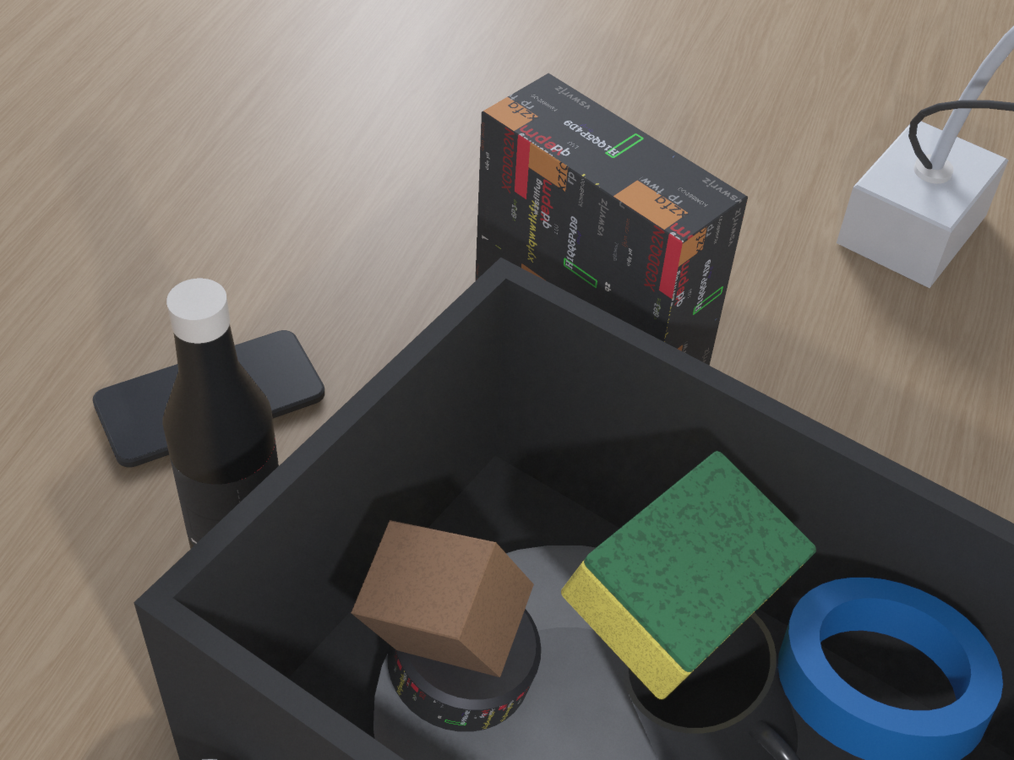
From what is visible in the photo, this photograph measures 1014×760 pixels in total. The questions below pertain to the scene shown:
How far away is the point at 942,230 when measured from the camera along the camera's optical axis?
102.3 centimetres

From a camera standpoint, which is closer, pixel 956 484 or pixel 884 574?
pixel 884 574

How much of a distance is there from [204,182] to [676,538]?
58.5 cm

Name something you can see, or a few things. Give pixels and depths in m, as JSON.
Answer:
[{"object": "bottle", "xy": [213, 411], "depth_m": 0.737}, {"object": "sponge", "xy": [686, 572], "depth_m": 0.678}]

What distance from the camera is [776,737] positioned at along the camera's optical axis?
689 millimetres

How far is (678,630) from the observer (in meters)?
0.657

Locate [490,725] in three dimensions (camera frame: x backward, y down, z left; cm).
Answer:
(-78.0, 19.6, 0.9)

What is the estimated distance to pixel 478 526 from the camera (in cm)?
89.3

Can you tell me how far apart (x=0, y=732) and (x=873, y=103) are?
873 millimetres

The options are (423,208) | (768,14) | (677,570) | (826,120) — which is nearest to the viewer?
(677,570)

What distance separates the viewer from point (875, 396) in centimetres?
98.8

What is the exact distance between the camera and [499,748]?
2.580 ft

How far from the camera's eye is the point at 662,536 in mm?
686

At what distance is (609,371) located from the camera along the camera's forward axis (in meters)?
0.804

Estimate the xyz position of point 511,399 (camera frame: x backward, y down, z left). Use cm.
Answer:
(-88.0, 1.2, -0.3)

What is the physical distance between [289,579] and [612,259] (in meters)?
0.278

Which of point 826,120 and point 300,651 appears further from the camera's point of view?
point 826,120

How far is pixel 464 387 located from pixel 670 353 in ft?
0.435
